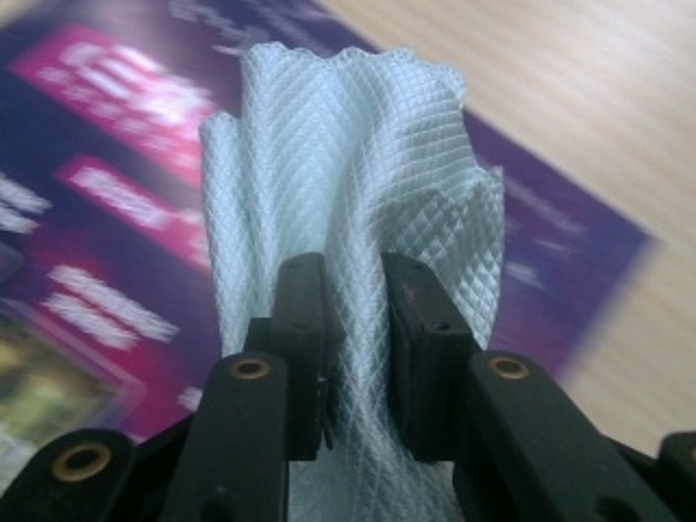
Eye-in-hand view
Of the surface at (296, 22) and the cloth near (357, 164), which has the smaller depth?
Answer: The cloth near (357, 164) is closer to the camera.
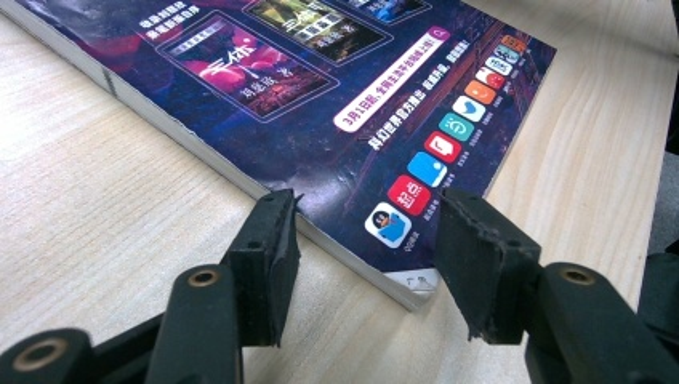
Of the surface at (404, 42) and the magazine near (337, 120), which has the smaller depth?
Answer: The magazine near (337, 120) is closer to the camera.
